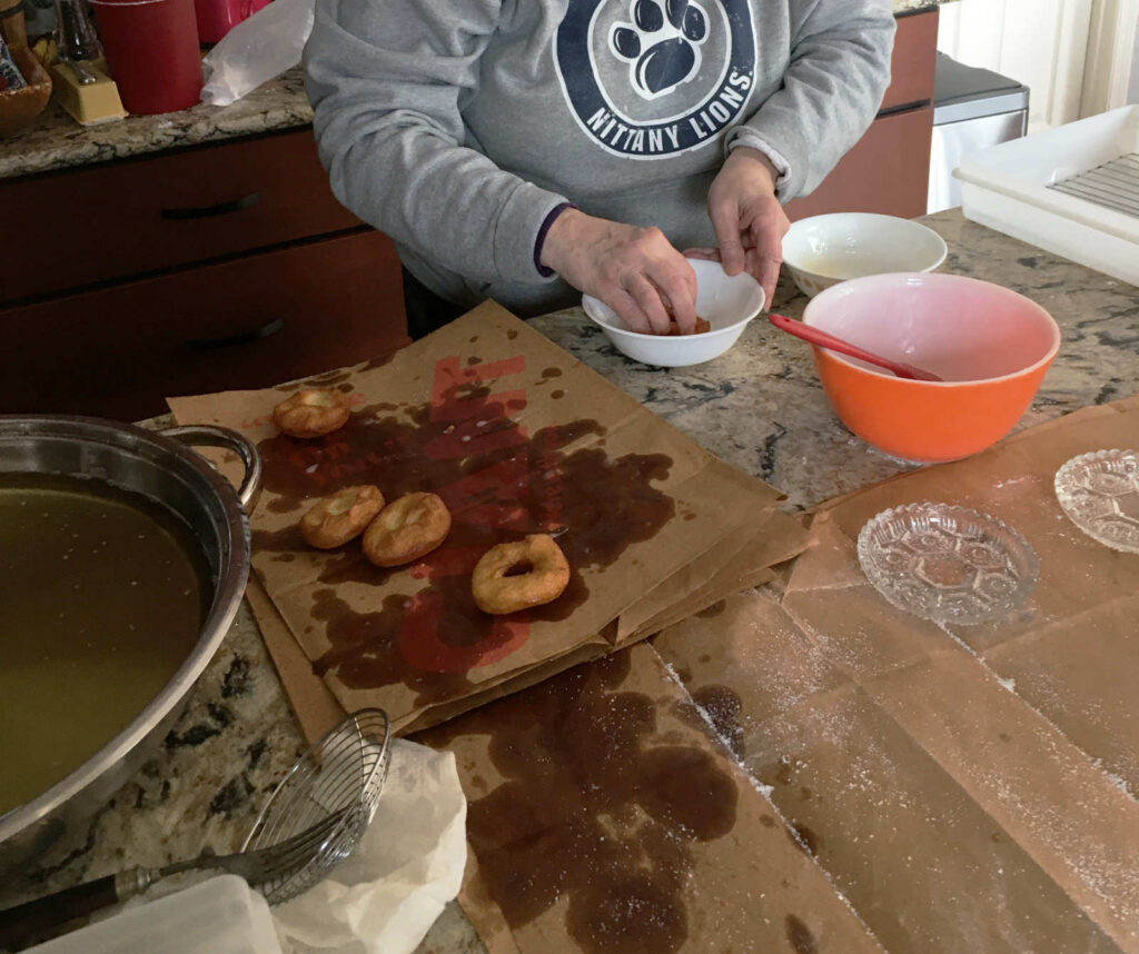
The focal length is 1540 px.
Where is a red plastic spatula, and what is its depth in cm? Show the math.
Location: (850, 348)
Edges: (768, 317), (939, 380)
Apparent size = √((939 − 768)² + (380 − 317)²) = 182 px
Physical size ≈ 14.6 cm
Distance = focal length × physical size / apparent size = 1540 × 14.6 / 182 = 123.5 cm
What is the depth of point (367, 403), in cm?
135.3
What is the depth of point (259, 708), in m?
1.065
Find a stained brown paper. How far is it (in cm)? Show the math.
Location: (493, 489)
Edges: (251, 522), (790, 517)
Apparent size = √((790 − 251)² + (522 − 517)²) = 539 px
Physical size ≈ 42.0 cm
Distance = focal length × physical size / apparent size = 1540 × 42.0 / 539 = 120.0 cm
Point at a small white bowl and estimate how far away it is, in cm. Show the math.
Location: (711, 306)
Edges: (611, 343), (761, 299)
Apparent size = √((761 − 611)² + (343 − 299)²) = 156 px
Physical size ≈ 14.2 cm
Distance = focal length × physical size / apparent size = 1540 × 14.2 / 156 = 140.2 cm
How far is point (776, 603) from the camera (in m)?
1.125
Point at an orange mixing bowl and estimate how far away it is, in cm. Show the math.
Location: (940, 344)
Edges: (814, 353), (1047, 369)
Apparent size = √((1047 − 814)² + (369 − 353)²) = 234 px
Physical size ≈ 19.3 cm
Distance = focal length × physical size / apparent size = 1540 × 19.3 / 234 = 127.0 cm
